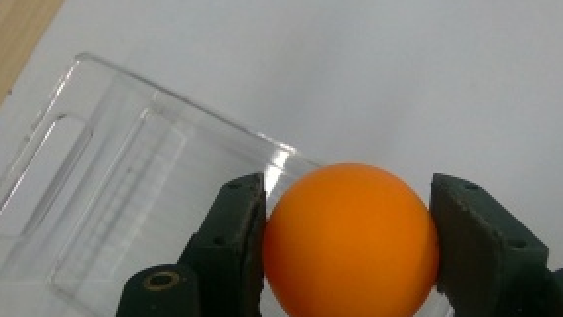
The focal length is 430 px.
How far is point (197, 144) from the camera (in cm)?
30.9
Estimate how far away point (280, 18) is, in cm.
31.8
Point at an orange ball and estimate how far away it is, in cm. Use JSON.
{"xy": [349, 254], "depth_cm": 7.6}
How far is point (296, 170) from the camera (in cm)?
29.2
